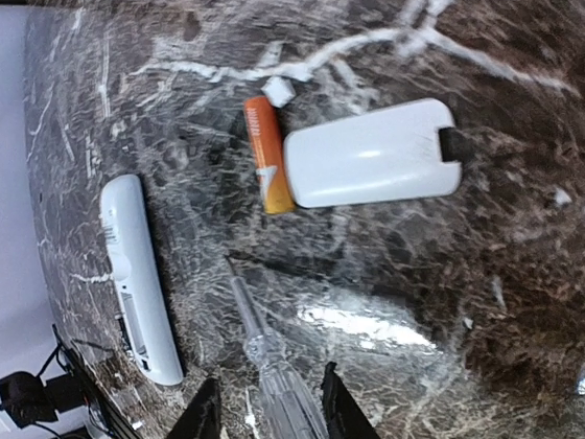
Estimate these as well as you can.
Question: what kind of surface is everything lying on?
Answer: dark brown marble-look surface with white veins

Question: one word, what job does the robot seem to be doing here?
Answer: disassembly

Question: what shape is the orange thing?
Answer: It's a small, slim cylinder.

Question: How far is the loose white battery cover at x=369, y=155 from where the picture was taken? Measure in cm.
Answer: 10.6

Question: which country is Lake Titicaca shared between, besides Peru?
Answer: Bolivia

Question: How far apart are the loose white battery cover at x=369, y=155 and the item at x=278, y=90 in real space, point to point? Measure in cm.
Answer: 4.2

